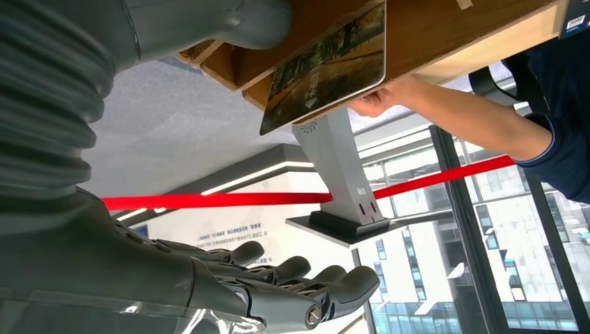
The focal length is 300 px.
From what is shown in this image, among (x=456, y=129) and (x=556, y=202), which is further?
(x=556, y=202)

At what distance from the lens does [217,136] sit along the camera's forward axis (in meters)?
2.615

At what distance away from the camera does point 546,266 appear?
7.945 ft

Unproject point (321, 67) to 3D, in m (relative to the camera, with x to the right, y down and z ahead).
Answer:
(0.010, -0.038, 0.111)

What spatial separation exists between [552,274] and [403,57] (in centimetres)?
318.1

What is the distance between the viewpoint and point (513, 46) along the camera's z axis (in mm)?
428

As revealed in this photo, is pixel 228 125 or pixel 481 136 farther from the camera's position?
pixel 228 125

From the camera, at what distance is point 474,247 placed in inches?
98.48

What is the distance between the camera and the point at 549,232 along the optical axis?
241.2cm

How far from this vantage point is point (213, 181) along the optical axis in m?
3.554

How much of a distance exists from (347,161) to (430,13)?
3.628ft

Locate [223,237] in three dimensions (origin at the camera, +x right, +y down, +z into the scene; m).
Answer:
(-0.866, 0.820, 3.669)

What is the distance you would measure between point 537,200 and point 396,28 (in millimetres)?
3093

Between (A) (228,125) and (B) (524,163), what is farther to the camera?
(A) (228,125)

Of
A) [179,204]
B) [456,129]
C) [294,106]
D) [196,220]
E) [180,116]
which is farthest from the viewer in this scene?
[196,220]

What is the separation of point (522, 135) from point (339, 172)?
708 mm

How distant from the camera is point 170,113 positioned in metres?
2.120

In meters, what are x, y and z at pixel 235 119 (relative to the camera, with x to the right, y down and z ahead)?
(-0.456, -0.398, 2.325)

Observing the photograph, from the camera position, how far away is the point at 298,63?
124 mm

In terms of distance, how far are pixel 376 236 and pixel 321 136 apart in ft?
1.462

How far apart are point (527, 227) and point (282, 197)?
8.177 ft

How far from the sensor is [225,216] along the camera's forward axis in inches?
145.09

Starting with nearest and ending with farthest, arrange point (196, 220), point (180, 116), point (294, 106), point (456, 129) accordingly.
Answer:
point (294, 106), point (456, 129), point (180, 116), point (196, 220)
